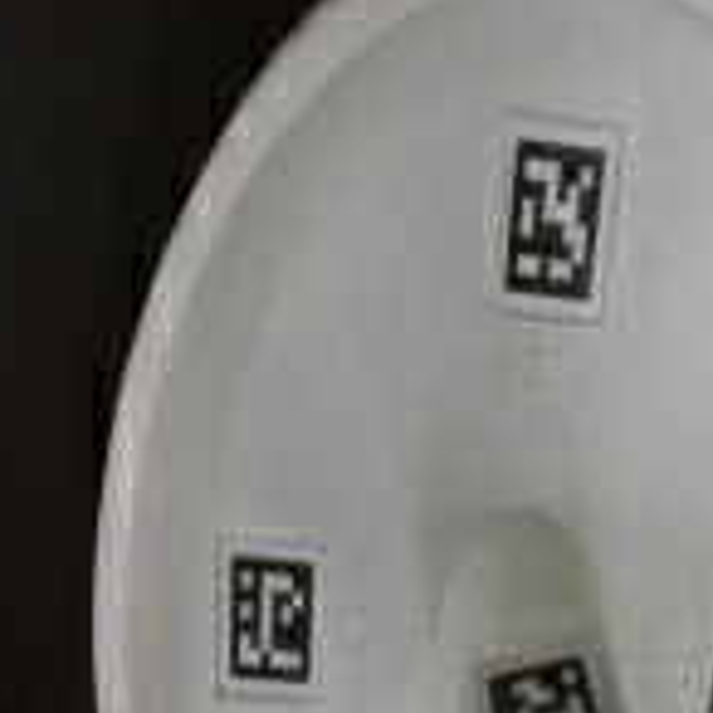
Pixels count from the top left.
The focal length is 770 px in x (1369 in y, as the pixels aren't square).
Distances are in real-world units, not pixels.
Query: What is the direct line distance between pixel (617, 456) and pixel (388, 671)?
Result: Roughly 0.066 meters
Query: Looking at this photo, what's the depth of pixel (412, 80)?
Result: Roughly 0.167 meters
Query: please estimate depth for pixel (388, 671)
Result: Roughly 0.200 meters
